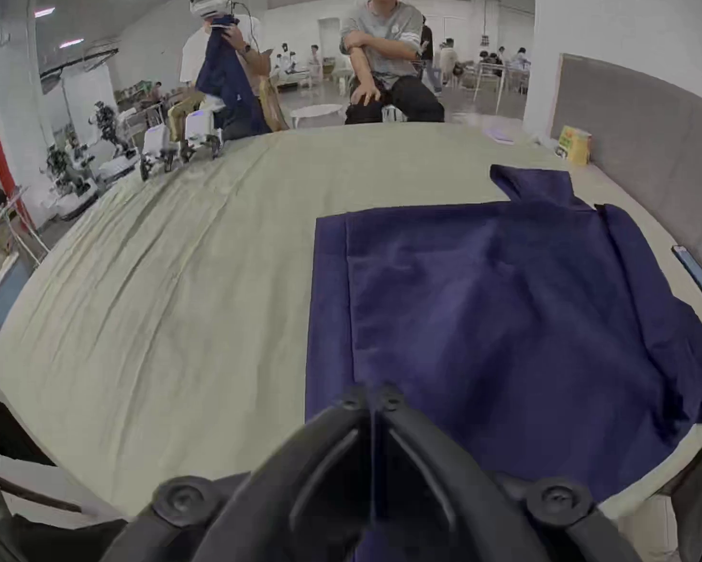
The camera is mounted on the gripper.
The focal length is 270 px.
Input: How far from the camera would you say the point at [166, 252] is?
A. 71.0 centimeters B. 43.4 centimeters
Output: B.
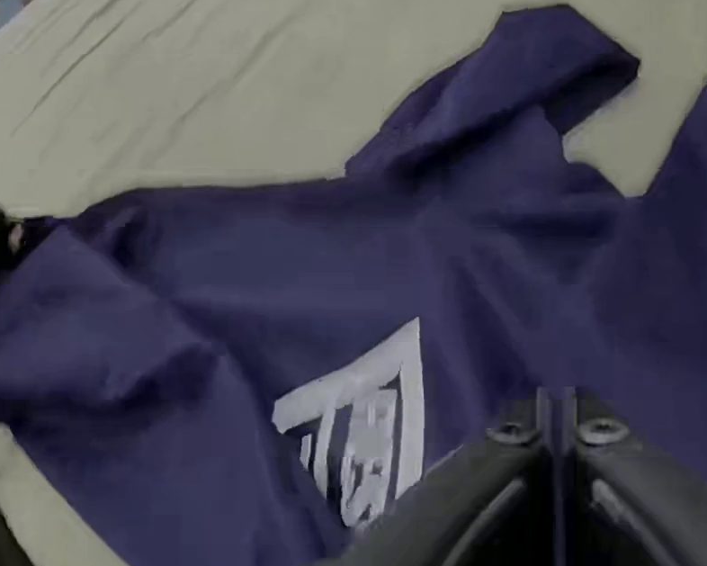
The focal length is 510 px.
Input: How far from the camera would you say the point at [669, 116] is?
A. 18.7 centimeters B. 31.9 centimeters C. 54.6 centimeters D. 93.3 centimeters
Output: B.
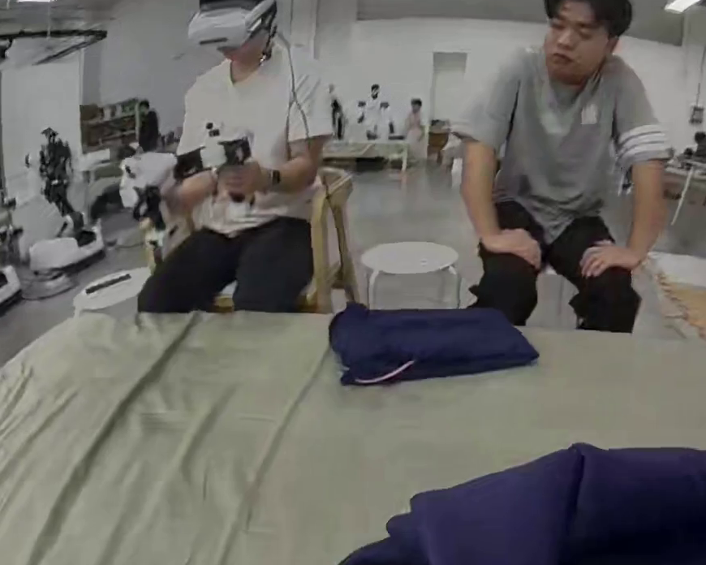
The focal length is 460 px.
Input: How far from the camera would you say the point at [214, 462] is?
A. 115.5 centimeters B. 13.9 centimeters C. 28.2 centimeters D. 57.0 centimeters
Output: D.
